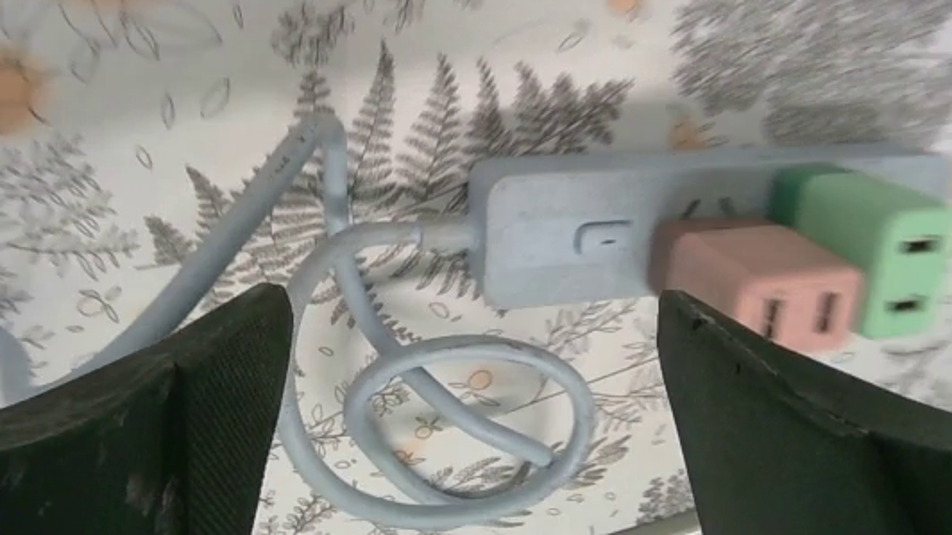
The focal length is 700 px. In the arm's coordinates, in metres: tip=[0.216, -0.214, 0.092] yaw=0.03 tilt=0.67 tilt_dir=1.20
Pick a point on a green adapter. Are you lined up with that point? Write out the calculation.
Green adapter: at (867, 247)
Where the gripper would land if lowered vertically: (407, 220)
Offset right in the picture: about 0.117 m
Offset up in the picture: about -0.003 m
Picture right, in the arm's axes = (cos(yaw), sin(yaw)) = (cos(0.03), sin(0.03)) = (1.000, 0.030)
Picture up, in the arm's axes = (-sin(yaw), cos(yaw)) = (-0.030, 1.000)
Move = offset right * picture right + offset up * picture up = 0.117 * (1.000, 0.030) + (-0.003) * (-0.030, 1.000) = (0.117, 0.001) m
New position = tip + move = (0.216, -0.214) + (0.117, 0.001) = (0.333, -0.213) m
Distance to move = sqrt(0.117^2 + 0.001^2) = 0.117 m
Lined up (within 0.02 m)? 0.117 >= 0.02, so no
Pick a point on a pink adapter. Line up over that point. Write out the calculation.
Pink adapter: at (761, 283)
Where the gripper would land if lowered vertically: (407, 220)
Offset right in the picture: about 0.081 m
Offset up in the picture: about -0.008 m
Picture right, in the arm's axes = (cos(yaw), sin(yaw)) = (cos(0.03), sin(0.03)) = (1.000, 0.030)
Picture up, in the arm's axes = (-sin(yaw), cos(yaw)) = (-0.030, 1.000)
Move = offset right * picture right + offset up * picture up = 0.081 * (1.000, 0.030) + (-0.008) * (-0.030, 1.000) = (0.081, -0.006) m
New position = tip + move = (0.216, -0.214) + (0.081, -0.006) = (0.297, -0.220) m
Distance to move = sqrt(0.081^2 + (-0.006)^2) = 0.081 m
Lined up before the move (within 0.02 m)? 0.081 >= 0.02, so no
